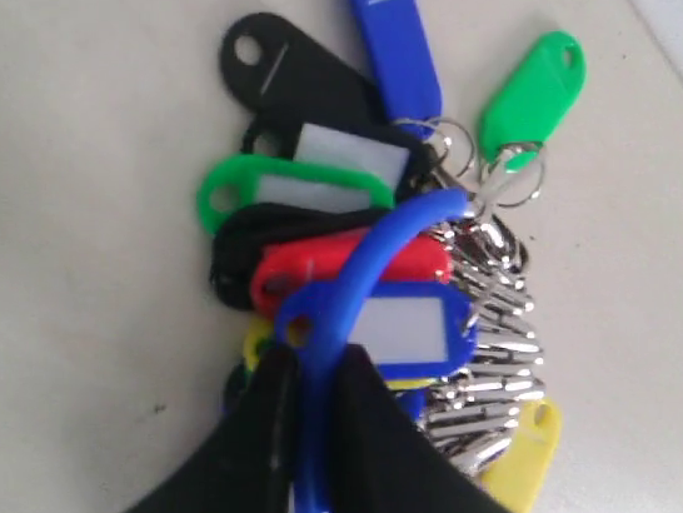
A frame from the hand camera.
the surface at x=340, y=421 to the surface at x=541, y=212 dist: 11.8 centimetres.
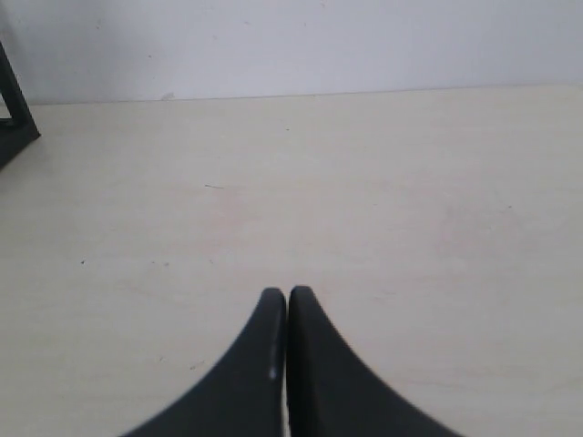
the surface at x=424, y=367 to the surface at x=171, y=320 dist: 18.3 centimetres.
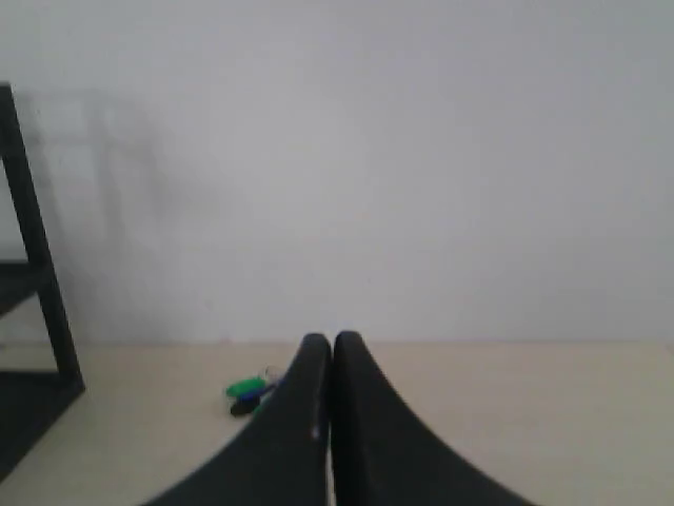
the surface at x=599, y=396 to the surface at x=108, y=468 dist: 53.3 centimetres.
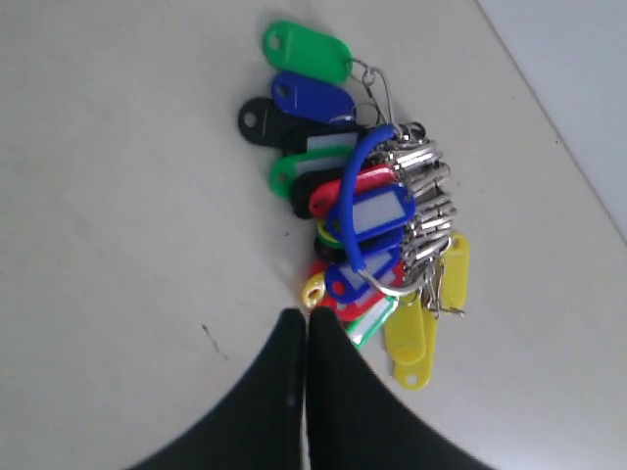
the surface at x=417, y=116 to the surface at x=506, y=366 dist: 18.1 centimetres.
